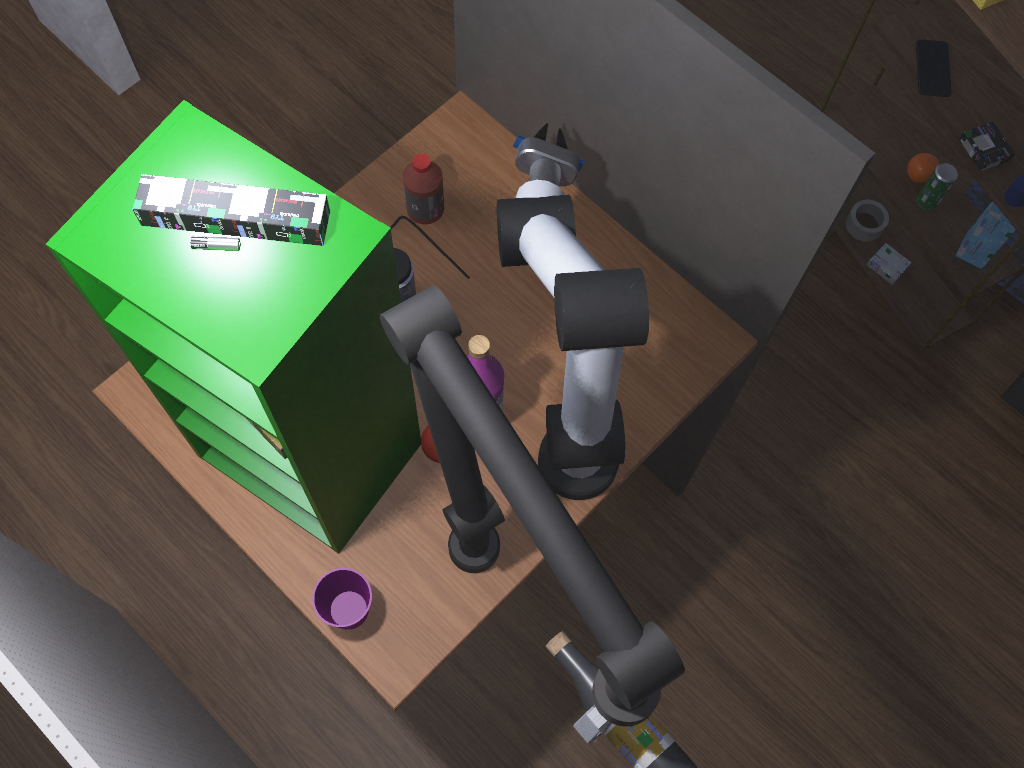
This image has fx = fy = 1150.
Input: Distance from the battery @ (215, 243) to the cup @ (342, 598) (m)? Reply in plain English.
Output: Roughly 0.75m.
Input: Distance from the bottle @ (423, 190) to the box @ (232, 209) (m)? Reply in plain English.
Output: Roughly 0.77m.
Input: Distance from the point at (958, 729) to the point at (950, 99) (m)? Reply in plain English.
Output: Roughly 1.42m.
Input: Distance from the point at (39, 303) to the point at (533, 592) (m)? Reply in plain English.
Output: Roughly 1.47m.
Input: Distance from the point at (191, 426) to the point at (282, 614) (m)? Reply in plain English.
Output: Roughly 1.10m.
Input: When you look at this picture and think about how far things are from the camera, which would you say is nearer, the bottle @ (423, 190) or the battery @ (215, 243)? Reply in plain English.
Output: The battery is the nearer one.
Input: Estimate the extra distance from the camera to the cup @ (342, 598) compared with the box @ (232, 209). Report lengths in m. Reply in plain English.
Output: 0.59m.
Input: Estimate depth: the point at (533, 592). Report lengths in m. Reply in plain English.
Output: The camera is 2.71m from the point at (533, 592).
